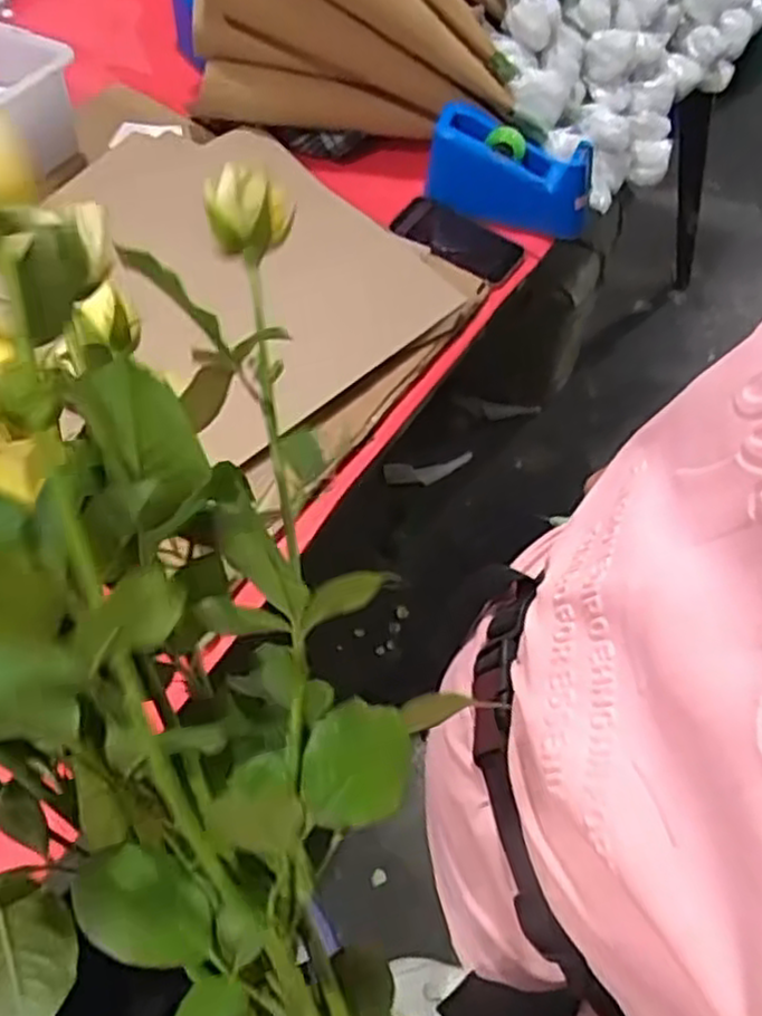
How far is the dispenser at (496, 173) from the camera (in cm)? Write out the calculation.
Edges: (429, 151), (588, 203)
Physical size ≈ 20.8 cm
Size in pixels = √((588 − 429)² + (203 − 151)²) = 167 px
Focal length ≈ 810 px
Depth = focal length × physical size / size in pixels = 810 × 20.8 / 167 = 100.9 cm
